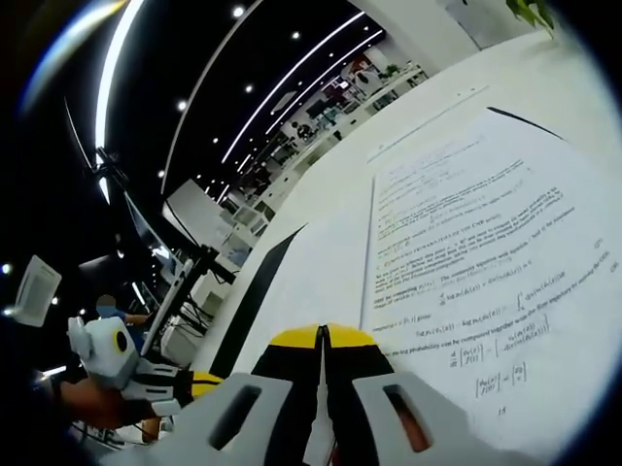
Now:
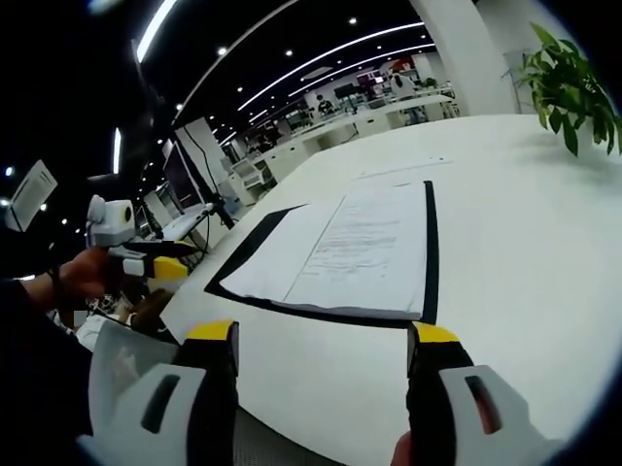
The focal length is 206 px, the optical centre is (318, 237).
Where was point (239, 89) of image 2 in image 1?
[215, 140]
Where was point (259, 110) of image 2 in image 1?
[243, 156]
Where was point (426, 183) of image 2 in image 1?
[490, 109]
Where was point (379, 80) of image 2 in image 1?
[344, 85]
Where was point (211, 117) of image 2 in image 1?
[198, 177]
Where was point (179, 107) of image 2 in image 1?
[162, 174]
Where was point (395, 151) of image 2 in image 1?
[405, 114]
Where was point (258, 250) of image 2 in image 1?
[260, 316]
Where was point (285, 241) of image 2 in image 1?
[299, 288]
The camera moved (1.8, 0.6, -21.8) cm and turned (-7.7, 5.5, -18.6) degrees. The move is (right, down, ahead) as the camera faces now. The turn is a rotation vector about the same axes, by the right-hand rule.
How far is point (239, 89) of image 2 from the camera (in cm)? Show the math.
Match in image 1: (215, 140)
Lens distortion: too large to triangulate
Estimated depth: about 382.6 cm
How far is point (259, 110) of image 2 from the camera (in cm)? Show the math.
Match in image 1: (243, 156)
Lens distortion: too large to triangulate
Estimated depth: about 486.0 cm
